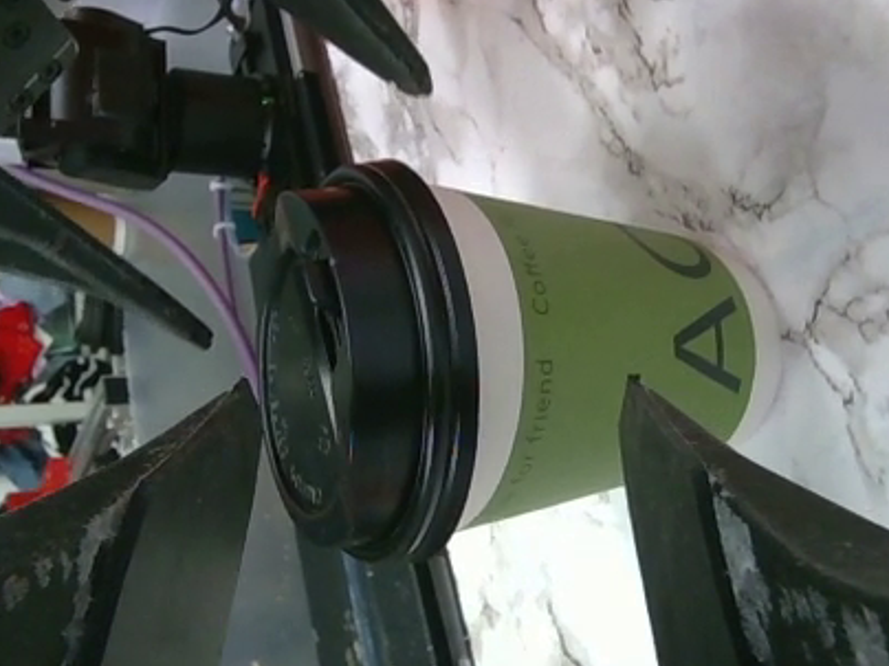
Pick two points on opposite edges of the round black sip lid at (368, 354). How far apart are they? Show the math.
True span ≈ 8.2 cm
Edge pixels: (359, 166), (378, 557)
Span in pixels = √((378 - 359)² + (557 - 166)²) = 391 px
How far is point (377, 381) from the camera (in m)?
0.159
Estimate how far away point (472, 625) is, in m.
0.357
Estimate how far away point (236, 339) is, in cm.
58.7
